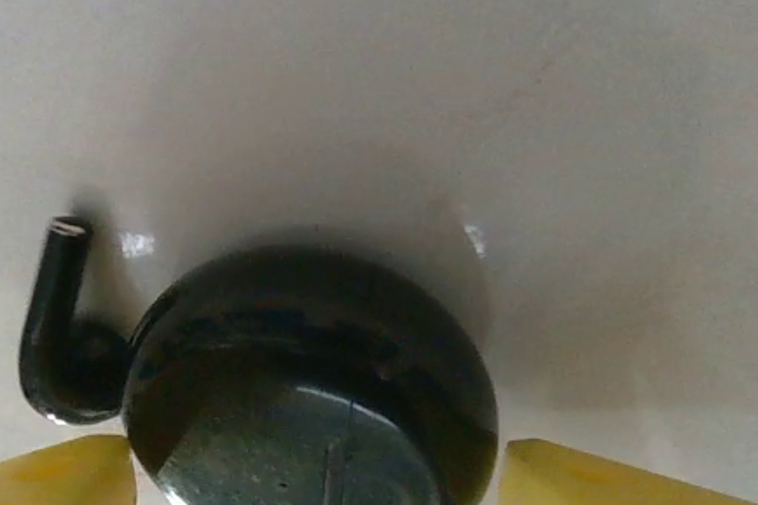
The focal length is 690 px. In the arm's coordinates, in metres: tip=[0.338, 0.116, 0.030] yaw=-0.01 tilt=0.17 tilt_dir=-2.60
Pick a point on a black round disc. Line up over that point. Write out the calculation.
Black round disc: pixel (311, 408)
Going straight down, the gripper lands at: (317, 469)
Error right in the picture ≈ 0.000 m
Error up in the picture ≈ 0.019 m
Picture right, in the arm's axes = (cos(yaw), sin(yaw)) = (cos(-0.01), sin(-0.01)) = (1.000, -0.010)
Picture up, in the arm's axes = (-sin(yaw), cos(yaw)) = (0.010, 1.000)
Move = error right × picture right + error up × picture up = 0.000 × (1.000, -0.010) + 0.019 × (0.010, 1.000) = (0.000, 0.019) m
New position = tip + move = (0.338, 0.116) + (0.000, 0.019) = (0.338, 0.135) m
Distance to move = √(0.000² + 0.019²) = 0.019 m
Lined up before the move (within 0.02 m)? 0.019 < 0.02, so yes
